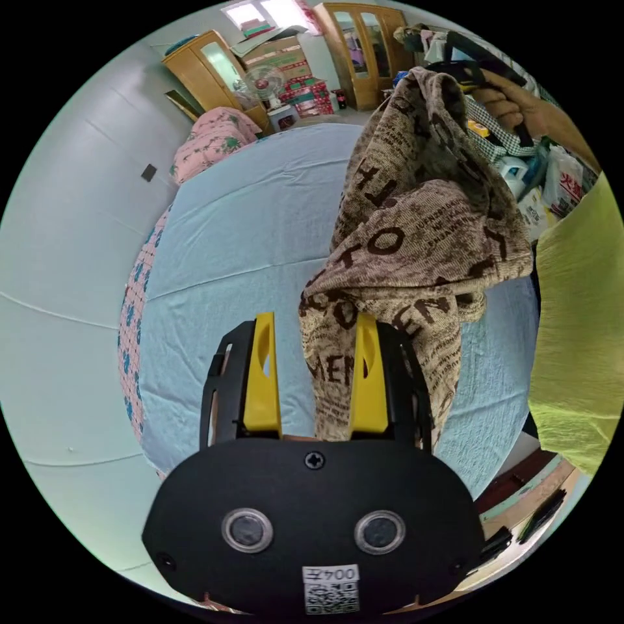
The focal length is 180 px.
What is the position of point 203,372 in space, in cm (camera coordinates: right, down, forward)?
(-29.1, 14.5, 41.8)

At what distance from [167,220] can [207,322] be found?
69.1cm

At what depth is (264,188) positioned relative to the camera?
480 mm

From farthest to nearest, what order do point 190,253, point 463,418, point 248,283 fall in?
point 190,253, point 248,283, point 463,418

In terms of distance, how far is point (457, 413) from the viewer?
24.8cm

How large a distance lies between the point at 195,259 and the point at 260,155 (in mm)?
488

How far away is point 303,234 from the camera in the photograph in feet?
1.320

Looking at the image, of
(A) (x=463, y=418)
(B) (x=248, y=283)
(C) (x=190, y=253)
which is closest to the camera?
(A) (x=463, y=418)

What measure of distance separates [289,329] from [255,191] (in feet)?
1.525

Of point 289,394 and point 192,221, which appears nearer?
point 289,394

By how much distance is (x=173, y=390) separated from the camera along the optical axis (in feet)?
1.448

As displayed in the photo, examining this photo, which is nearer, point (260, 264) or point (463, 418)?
point (463, 418)

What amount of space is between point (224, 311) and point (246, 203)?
0.346 m

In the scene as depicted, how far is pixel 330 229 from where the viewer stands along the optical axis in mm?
384

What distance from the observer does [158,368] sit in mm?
476

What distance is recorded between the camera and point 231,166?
57.8cm

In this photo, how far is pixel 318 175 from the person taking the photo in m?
0.434

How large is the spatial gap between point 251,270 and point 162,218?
83.8cm

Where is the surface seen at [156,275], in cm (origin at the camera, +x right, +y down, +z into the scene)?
(-64.6, -16.8, 57.5)

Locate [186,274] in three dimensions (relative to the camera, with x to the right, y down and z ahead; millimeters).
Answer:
(-418, -138, 506)

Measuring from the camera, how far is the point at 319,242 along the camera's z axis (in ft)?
1.267

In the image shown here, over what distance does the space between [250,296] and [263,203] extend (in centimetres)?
28.7

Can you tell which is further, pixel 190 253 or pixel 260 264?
pixel 190 253
